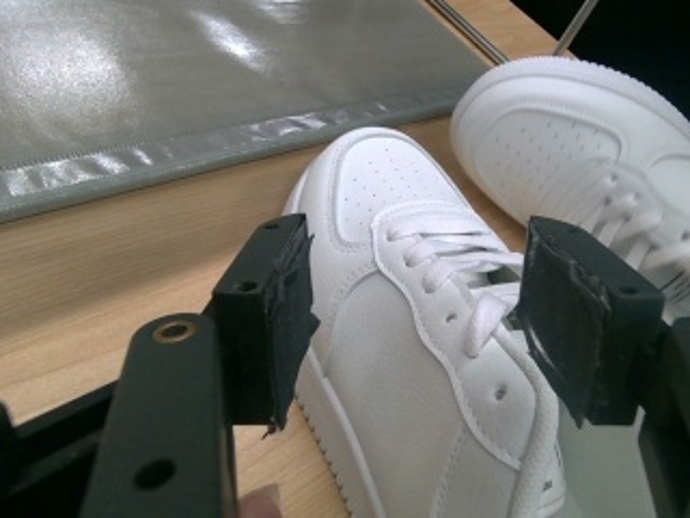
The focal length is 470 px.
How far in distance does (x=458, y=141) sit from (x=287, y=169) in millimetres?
107

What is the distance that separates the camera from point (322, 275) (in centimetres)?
19.1

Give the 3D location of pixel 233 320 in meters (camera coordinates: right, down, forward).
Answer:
(-0.018, 0.010, 0.080)

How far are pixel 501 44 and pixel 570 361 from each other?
1.628ft

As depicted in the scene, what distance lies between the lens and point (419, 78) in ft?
1.289

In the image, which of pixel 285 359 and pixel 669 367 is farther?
pixel 285 359

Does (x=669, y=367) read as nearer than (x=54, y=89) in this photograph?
Yes

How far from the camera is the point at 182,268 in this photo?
0.229 meters

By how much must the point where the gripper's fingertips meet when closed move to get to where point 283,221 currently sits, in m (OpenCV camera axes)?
(-0.028, -0.004, 0.001)

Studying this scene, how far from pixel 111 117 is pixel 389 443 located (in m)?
0.230

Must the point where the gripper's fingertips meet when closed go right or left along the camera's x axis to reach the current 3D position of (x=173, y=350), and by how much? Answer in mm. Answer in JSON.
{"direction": "left", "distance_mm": 40}

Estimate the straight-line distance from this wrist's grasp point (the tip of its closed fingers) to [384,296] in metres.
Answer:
0.064

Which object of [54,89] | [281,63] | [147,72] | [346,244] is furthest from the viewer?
[281,63]

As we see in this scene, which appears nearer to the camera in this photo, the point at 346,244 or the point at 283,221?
the point at 283,221

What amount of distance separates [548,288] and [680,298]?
0.199 meters

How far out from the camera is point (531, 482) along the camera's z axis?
115 mm

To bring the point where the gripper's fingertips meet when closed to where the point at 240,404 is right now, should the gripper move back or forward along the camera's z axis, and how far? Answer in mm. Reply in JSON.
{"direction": "back", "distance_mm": 23}

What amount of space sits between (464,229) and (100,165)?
184 millimetres

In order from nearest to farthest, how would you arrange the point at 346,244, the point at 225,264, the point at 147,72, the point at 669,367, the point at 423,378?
1. the point at 669,367
2. the point at 423,378
3. the point at 346,244
4. the point at 225,264
5. the point at 147,72

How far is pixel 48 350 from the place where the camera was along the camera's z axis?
19.2 cm

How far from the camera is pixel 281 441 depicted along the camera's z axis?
0.194 m

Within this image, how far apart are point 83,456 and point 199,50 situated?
1.031 ft

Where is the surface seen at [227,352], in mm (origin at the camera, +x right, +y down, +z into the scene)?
(-20, 16, 81)

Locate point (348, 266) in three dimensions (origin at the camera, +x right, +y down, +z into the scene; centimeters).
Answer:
(0.2, 0.3, 18.4)

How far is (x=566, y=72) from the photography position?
254 millimetres

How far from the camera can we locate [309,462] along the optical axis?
7.55 inches

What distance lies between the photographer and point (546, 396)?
0.112 m
